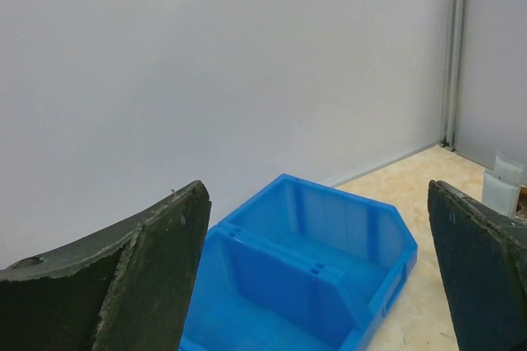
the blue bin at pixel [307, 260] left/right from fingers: 1.3 centimeters to the left
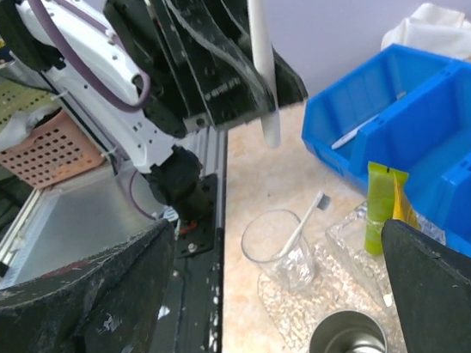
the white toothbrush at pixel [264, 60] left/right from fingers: 0.9 centimeters to the left
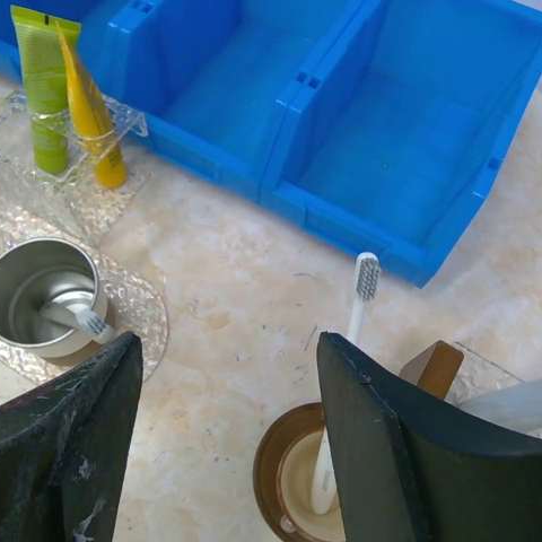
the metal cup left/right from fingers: 14.6 centimeters to the left
